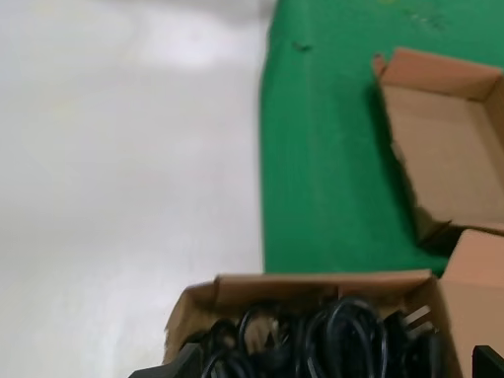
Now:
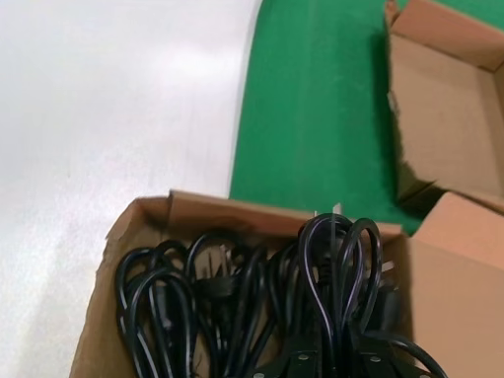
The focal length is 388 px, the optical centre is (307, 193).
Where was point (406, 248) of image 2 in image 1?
[438, 290]
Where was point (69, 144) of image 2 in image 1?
[113, 244]
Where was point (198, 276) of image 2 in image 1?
[250, 350]
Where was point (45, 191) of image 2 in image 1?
[99, 293]
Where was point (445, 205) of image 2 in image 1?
[465, 243]
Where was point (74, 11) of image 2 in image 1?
[99, 120]
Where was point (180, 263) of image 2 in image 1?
[231, 339]
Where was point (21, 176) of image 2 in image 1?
[76, 282]
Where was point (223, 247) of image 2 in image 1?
[270, 320]
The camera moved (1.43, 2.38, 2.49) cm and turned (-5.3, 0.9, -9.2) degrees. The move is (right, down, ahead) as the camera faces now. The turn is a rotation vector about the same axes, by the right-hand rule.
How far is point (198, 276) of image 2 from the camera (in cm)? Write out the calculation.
Match in image 1: (250, 350)
Lens distortion: small
With the camera's turn undone = (250, 350) rotated by (5.3, -0.9, 9.2) degrees = (225, 299)
Disparity in x = 225 - 198 = 27 px
Pixels from centre = 225 - 307 = -82 px
Depth = (focal length · move right - pixels from centre · move ahead) / disparity = (388 · 1.43 - (-82) · 2.49) / 27 = (554.84 - (-204.18)) / 27 = 759.02 / 27 = 28.1 cm
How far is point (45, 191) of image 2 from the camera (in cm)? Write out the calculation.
Match in image 1: (99, 293)
Lens distortion: small
With the camera's turn undone = (99, 293) rotated by (5.3, -0.9, 9.2) degrees = (84, 222)
Disparity in x = 84 - 45 = 39 px
Pixels from centre = 84 - 307 = -223 px
Depth = (focal length · move right - pixels from centre · move ahead) / disparity = (388 · 1.43 - (-223) · 2.49) / 39 = (554.84 - (-555.27)) / 39 = 1110.11 / 39 = 28.5 cm
